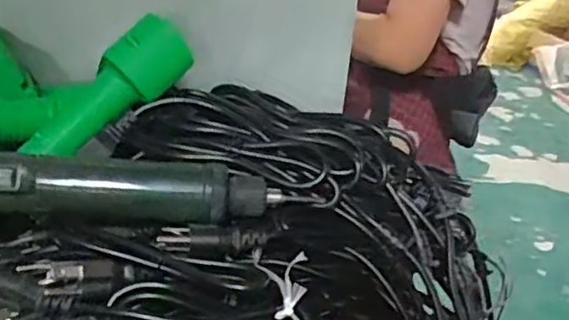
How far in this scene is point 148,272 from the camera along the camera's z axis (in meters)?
0.396

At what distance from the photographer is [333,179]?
44.8 centimetres

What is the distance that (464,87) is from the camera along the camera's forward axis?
1.068 meters

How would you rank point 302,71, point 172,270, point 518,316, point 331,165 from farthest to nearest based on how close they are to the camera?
point 518,316 > point 302,71 > point 331,165 > point 172,270

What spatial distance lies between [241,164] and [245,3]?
0.191 meters

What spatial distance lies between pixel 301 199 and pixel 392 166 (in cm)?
8.1

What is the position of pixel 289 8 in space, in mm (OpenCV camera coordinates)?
(4, -136, 582)

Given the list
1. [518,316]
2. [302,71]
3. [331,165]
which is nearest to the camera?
[331,165]

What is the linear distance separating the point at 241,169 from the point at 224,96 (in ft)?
0.229

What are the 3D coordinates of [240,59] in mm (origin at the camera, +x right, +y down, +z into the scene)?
(-42, -95, 615)

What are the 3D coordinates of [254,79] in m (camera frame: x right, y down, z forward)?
(-0.030, -0.078, 0.624)

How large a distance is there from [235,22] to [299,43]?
0.062 m

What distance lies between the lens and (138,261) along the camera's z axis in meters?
0.395

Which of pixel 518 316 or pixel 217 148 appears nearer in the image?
pixel 217 148

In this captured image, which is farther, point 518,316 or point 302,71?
point 518,316

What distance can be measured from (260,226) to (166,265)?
0.237 feet

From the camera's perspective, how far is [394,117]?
3.622 ft

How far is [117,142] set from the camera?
1.502 feet

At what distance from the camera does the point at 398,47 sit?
98.4 cm

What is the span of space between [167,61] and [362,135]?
0.156m

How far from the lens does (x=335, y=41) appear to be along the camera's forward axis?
59.4 centimetres

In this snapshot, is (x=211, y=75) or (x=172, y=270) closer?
(x=172, y=270)

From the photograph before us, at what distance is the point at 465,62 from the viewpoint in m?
1.088
